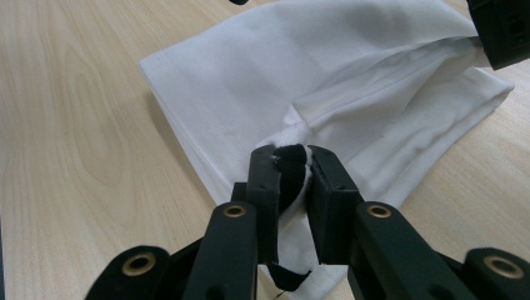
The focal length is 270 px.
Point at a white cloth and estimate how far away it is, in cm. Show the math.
Location: (260, 78)
Opposite edges: (160, 103), (499, 103)
Size in the image = 499 - 160 = 339 px
Real size ≈ 21.8 cm
Depth = focal length · real size / size in the image = 270 · 21.8 / 339 = 17.4 cm
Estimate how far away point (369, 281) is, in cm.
6.5
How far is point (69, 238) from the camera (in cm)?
14.3
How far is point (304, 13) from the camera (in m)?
0.213
